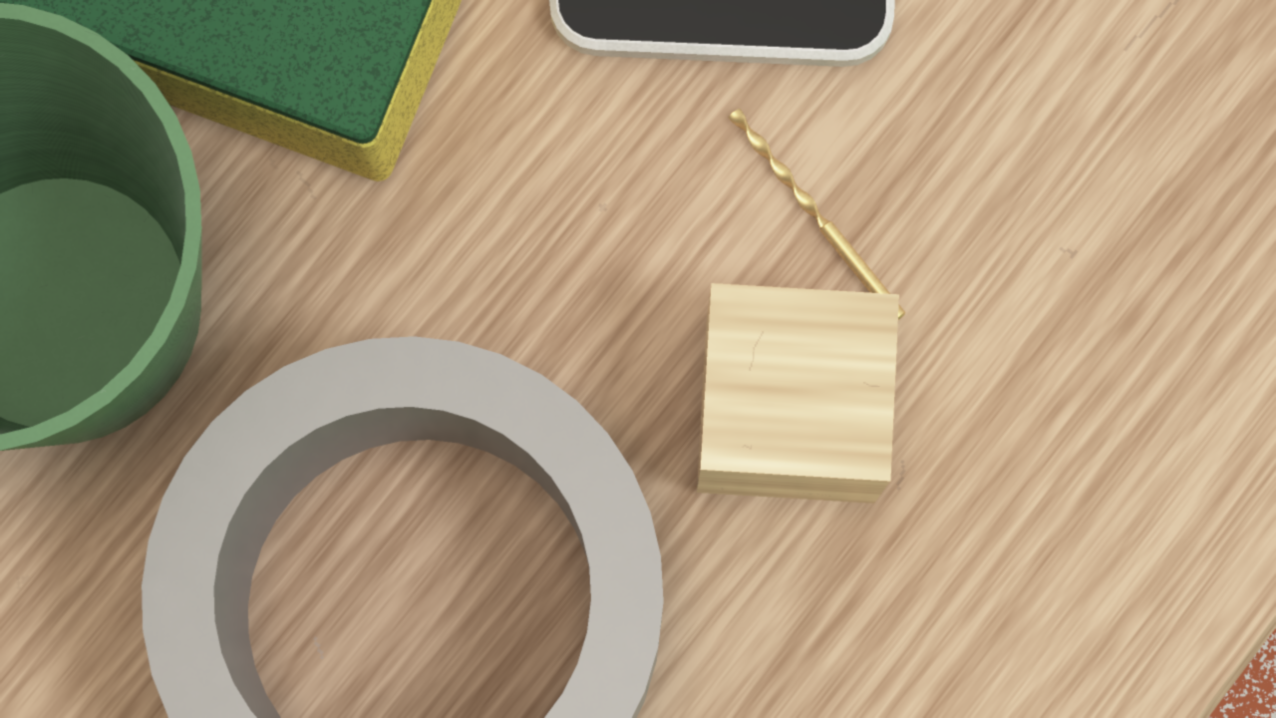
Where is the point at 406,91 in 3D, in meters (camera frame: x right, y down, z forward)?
(-0.050, -0.058, 0.584)

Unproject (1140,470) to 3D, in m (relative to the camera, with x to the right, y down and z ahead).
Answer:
(0.111, 0.025, 0.593)

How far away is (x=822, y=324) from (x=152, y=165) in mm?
144

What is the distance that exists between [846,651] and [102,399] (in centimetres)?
17.5

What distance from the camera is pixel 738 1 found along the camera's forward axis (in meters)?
0.603

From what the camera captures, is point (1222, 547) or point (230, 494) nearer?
point (230, 494)

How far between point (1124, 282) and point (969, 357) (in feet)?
0.128

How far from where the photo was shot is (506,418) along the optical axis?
54.7 cm

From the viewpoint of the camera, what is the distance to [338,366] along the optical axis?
21.60 inches

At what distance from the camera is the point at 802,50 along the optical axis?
601 millimetres

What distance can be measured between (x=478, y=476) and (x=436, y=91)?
3.48 inches

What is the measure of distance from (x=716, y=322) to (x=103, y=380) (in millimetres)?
139

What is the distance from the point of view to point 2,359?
594 millimetres

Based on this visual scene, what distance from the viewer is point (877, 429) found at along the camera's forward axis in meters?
0.555

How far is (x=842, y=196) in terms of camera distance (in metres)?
0.604

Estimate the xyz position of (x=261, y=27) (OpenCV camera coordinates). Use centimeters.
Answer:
(-8.0, -7.0, 56.9)

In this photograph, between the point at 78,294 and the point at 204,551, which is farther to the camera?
the point at 78,294

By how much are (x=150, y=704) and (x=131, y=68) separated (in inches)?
5.73

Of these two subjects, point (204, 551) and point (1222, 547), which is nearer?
point (204, 551)

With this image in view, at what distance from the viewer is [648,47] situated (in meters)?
0.602

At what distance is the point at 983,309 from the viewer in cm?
60.0
